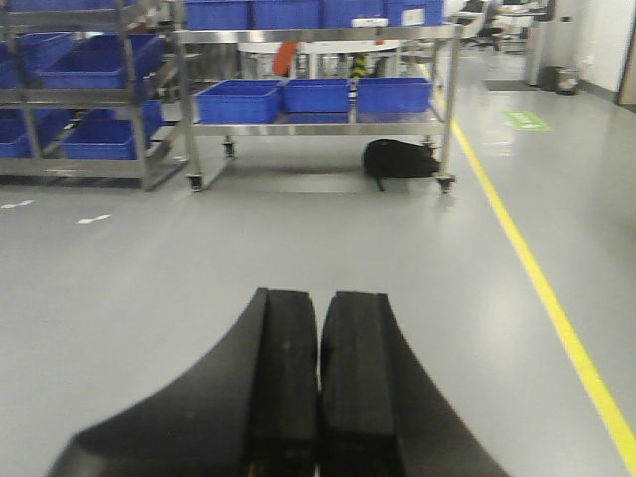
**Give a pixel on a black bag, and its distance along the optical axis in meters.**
397,160, 3.0 metres

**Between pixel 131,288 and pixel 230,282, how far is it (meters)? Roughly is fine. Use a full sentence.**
The estimated distance from pixel 131,288 to pixel 230,282 is 0.4 metres.

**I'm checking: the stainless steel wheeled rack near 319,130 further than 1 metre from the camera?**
yes

